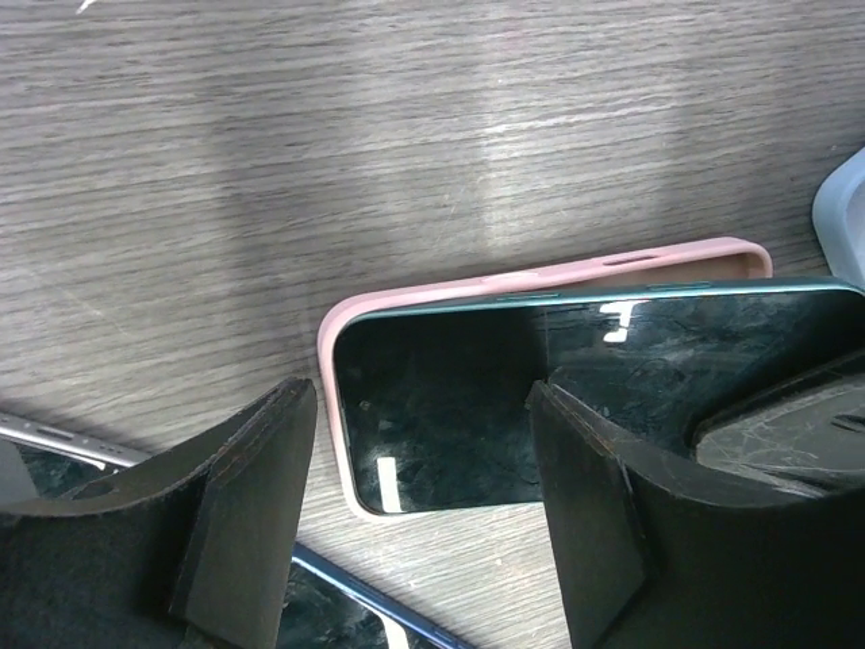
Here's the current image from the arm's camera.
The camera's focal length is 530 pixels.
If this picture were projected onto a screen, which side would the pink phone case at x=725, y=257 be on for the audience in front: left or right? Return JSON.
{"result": "right"}
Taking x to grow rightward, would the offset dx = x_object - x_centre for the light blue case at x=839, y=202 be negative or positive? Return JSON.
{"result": "positive"}
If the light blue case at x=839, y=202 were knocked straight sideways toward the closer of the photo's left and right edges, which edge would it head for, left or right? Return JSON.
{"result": "right"}
